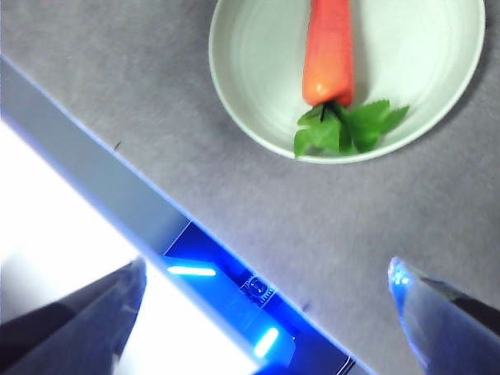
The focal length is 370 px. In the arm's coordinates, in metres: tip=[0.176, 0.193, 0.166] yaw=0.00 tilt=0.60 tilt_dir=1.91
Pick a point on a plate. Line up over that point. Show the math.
Plate: pixel (416, 47)
Where the gripper would land: (312, 268)
Offset right in the image: about 0.080 m
Offset up in the image: about 0.164 m
Image right, in the arm's axes = (cos(yaw), sin(yaw)) = (cos(0.00), sin(0.00)) = (1.000, 0.000)
Image up, in the arm's axes = (-sin(yaw), cos(yaw)) = (0.000, 1.000)
Move = offset right * image right + offset up * image up = 0.080 * (1.000, 0.000) + 0.164 * (0.000, 1.000) = (0.080, 0.164) m
New position = tip + move = (0.176, 0.193) + (0.080, 0.164) = (0.256, 0.357) m
Length of the move = sqrt(0.080^2 + 0.164^2) = 0.182 m
Lined up to begin with (within 0.02 m)? 0.182 >= 0.02, so no
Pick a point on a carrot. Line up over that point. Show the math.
Carrot: pixel (328, 62)
Where the gripper would land: (312, 268)
Offset right in the image: about 0.017 m
Offset up in the image: about 0.142 m
Image right, in the arm's axes = (cos(yaw), sin(yaw)) = (cos(0.00), sin(0.00)) = (1.000, 0.000)
Image up, in the arm's axes = (-sin(yaw), cos(yaw)) = (0.000, 1.000)
Move = offset right * image right + offset up * image up = 0.017 * (1.000, 0.000) + 0.142 * (0.000, 1.000) = (0.017, 0.142) m
New position = tip + move = (0.176, 0.193) + (0.017, 0.142) = (0.193, 0.335) m
Length of the move = sqrt(0.017^2 + 0.142^2) = 0.143 m
Lined up to begin with (within 0.02 m)? 0.143 >= 0.02, so no
